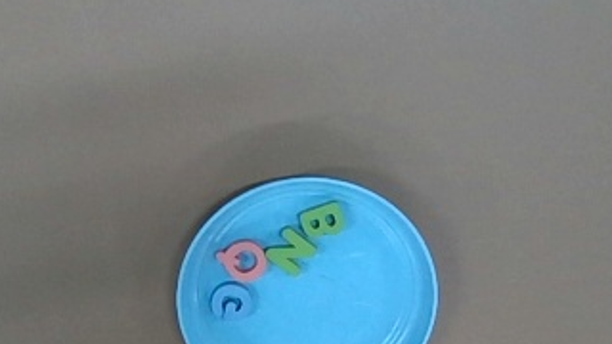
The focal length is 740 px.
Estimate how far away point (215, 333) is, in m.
0.586
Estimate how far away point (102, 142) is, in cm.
54.7
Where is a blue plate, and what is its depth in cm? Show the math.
Location: (308, 281)
Edge pixels: (176, 296), (437, 296)
Apparent size = 437 − 176 = 261 px
Actual size ≈ 19.8 cm
Depth = focal length × actual size ÷ apparent size = 740 × 19.8 ÷ 261 = 56.1 cm
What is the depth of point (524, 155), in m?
0.549
